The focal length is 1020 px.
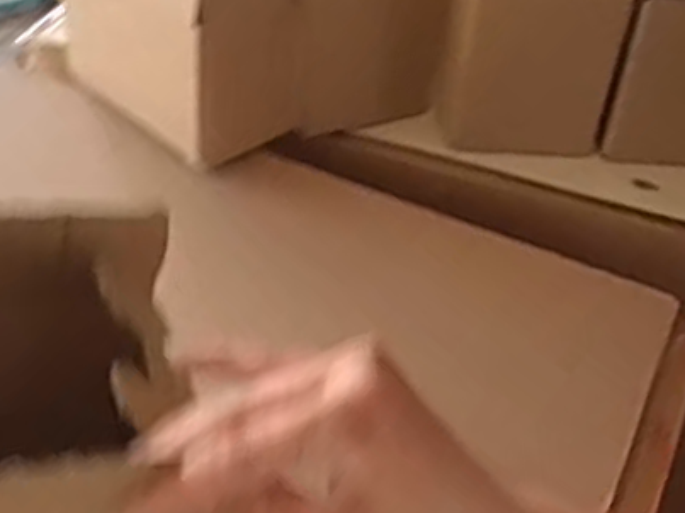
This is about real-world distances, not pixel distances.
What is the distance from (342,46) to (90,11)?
0.225m

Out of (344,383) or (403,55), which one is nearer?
(344,383)

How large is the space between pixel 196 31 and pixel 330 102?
14.9 centimetres

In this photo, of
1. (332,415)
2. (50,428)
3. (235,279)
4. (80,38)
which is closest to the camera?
(332,415)

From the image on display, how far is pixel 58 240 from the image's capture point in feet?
1.358

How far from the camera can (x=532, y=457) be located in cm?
77.9

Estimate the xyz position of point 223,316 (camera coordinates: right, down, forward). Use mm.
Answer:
(-95, 48, 826)

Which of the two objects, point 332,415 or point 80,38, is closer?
point 332,415

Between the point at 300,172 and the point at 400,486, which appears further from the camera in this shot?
the point at 300,172

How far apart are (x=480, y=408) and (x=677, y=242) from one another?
23.5 centimetres

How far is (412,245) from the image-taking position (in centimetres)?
82.1

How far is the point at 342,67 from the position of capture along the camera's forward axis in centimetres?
87.7

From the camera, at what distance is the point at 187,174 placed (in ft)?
2.802

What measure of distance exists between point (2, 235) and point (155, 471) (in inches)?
5.43

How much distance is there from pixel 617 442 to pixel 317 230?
284mm

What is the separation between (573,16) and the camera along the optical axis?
0.825 meters

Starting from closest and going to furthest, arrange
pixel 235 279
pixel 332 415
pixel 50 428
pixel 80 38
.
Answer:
pixel 332 415, pixel 50 428, pixel 235 279, pixel 80 38

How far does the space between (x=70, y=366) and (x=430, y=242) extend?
1.401 feet

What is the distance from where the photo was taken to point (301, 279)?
830mm

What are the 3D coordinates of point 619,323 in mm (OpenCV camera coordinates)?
(207, 49, 768)

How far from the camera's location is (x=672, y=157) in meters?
0.902

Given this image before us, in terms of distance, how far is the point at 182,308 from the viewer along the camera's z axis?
0.832 metres

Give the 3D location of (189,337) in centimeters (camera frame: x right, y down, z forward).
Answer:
(-12.2, 6.3, 82.2)
